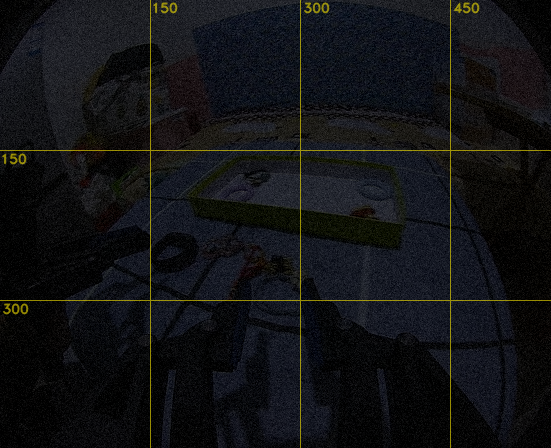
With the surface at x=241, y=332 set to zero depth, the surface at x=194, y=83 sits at 119.8 cm.
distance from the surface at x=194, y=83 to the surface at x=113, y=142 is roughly 80.5 cm
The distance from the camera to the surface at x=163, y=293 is 19.2 cm.
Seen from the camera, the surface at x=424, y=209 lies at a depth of 24.6 cm.
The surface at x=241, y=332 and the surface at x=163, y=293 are 14.8 cm apart.
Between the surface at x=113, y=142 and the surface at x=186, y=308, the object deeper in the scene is the surface at x=113, y=142.
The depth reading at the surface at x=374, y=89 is 108.0 cm.
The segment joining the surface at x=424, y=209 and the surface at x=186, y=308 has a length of 32.2 cm.
